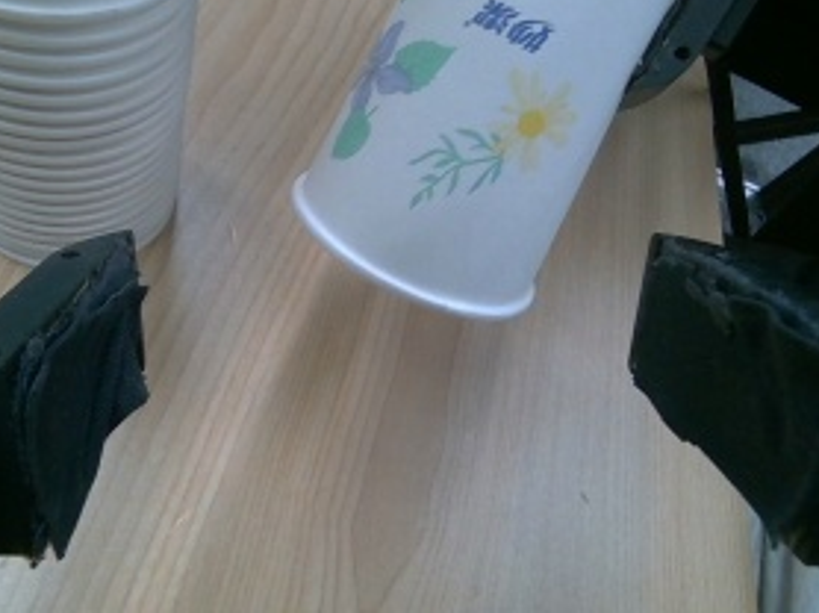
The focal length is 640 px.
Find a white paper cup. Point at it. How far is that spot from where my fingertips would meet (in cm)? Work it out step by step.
Where the fingertips would meet: at (381, 271), depth ≈ 11.2 cm
White paper cup: at (434, 193), depth ≈ 13.5 cm
Forward = object depth - fingertip depth = 13.5 - 11.2 = 2.3 cm
Right of the fingertips ≈ 1.3 cm
Down from the fingertips ≈ -1.6 cm
Distance = √(forward² + right² + down²) = √(2.3² + 1.3² + (-1.6)²) = 3.1 cm
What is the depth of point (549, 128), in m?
0.131
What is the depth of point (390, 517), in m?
0.192
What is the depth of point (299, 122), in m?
0.270
